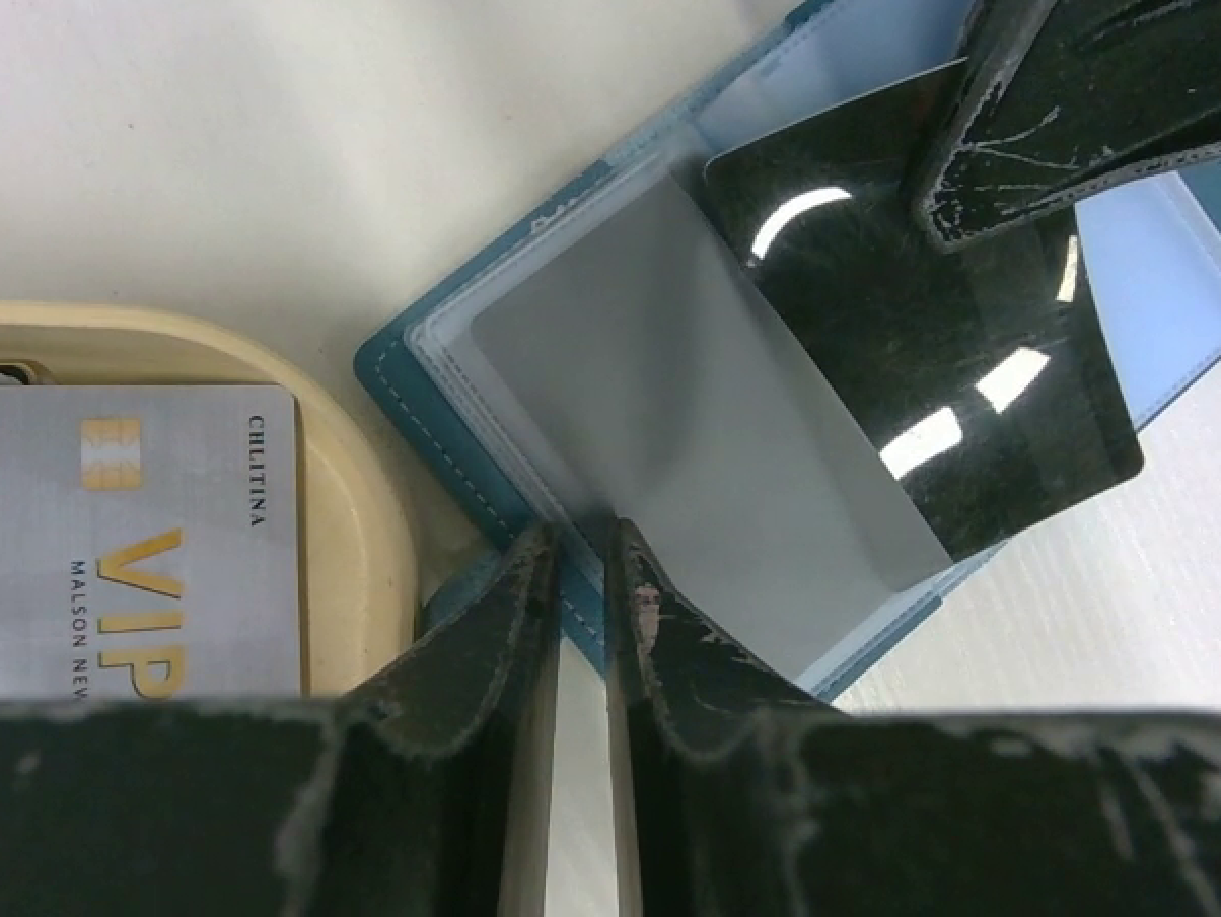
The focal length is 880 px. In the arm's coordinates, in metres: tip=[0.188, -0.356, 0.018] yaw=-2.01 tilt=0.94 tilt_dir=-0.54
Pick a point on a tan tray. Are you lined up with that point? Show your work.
Tan tray: at (96, 343)
Where the gripper would land if lowered vertically: (576, 540)
Gap right in the image ~ -0.070 m
Gap up in the image ~ 0.029 m
Image right, in the arm's axes = (cos(yaw), sin(yaw)) = (cos(-2.01), sin(-2.01)) = (-0.425, -0.905)
Image up, in the arm's axes = (-sin(yaw), cos(yaw)) = (0.905, -0.425)
Move = gap right * image right + gap up * image up = -0.070 * (-0.425, -0.905) + 0.029 * (0.905, -0.425) = (0.056, 0.051) m
New position = tip + move = (0.188, -0.356) + (0.056, 0.051) = (0.244, -0.305) m
Distance to move = sqrt(0.056**2 + 0.051**2) = 0.076 m
Lined up (within 0.02 m)? 0.076 >= 0.02, so no
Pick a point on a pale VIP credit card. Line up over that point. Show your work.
Pale VIP credit card: at (102, 496)
Where the gripper would land if lowered vertically: (576, 540)
Gap right in the image ~ -0.074 m
Gap up in the image ~ 0.009 m
Image right, in the arm's axes = (cos(yaw), sin(yaw)) = (cos(-2.01), sin(-2.01)) = (-0.425, -0.905)
Image up, in the arm's axes = (-sin(yaw), cos(yaw)) = (0.905, -0.425)
Move = gap right * image right + gap up * image up = -0.074 * (-0.425, -0.905) + 0.009 * (0.905, -0.425) = (0.040, 0.063) m
New position = tip + move = (0.188, -0.356) + (0.040, 0.063) = (0.228, -0.293) m
Distance to move = sqrt(0.040**2 + 0.063**2) = 0.075 m
Lined up already (within 0.02 m)? 0.075 >= 0.02, so no
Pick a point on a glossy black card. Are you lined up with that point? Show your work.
Glossy black card: at (952, 339)
Where the gripper would land if lowered vertically: (576, 540)
Gap right in the image ~ 0.063 m
Gap up in the image ~ 0.034 m
Image right, in the arm's axes = (cos(yaw), sin(yaw)) = (cos(-2.01), sin(-2.01)) = (-0.425, -0.905)
Image up, in the arm's axes = (-sin(yaw), cos(yaw)) = (0.905, -0.425)
Move = gap right * image right + gap up * image up = 0.063 * (-0.425, -0.905) + 0.034 * (0.905, -0.425) = (0.004, -0.071) m
New position = tip + move = (0.188, -0.356) + (0.004, -0.071) = (0.192, -0.427) m
Distance to move = sqrt(0.004**2 + (-0.071)**2) = 0.071 m
Lined up (within 0.02 m)? 0.071 >= 0.02, so no
